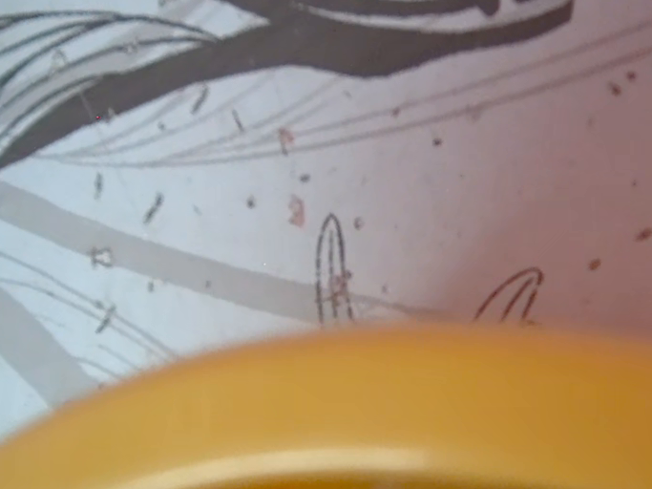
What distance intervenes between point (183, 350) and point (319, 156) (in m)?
0.038

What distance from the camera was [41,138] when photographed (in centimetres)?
11.8

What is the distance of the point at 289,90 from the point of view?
0.101m

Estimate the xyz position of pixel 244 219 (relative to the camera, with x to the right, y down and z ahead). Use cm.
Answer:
(-1.2, -0.3, 10.5)

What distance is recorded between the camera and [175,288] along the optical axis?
11.0 centimetres

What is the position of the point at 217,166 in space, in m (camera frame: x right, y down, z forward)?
(-0.016, -0.011, 0.106)

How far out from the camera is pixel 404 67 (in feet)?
0.308

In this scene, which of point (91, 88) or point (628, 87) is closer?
point (628, 87)

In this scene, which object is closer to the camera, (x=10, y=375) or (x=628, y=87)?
(x=628, y=87)

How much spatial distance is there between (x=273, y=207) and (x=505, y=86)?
3.9 cm

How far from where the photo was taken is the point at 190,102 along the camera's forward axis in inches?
4.22

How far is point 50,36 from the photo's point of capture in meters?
0.116

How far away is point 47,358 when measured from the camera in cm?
12.1

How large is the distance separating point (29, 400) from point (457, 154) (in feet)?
0.285

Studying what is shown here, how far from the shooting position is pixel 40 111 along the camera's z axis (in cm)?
11.8

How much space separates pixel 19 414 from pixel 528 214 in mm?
96

